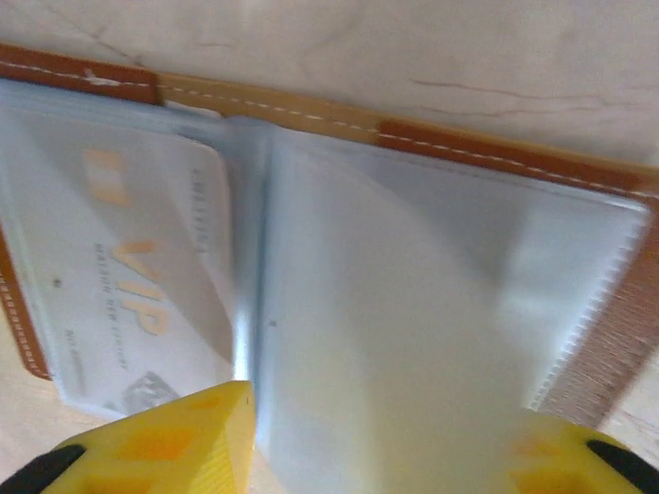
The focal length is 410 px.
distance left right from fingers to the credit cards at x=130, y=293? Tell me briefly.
About 5.1cm to the left.

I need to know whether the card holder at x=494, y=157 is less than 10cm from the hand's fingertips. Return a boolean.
True

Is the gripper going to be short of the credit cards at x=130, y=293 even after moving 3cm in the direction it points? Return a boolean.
False

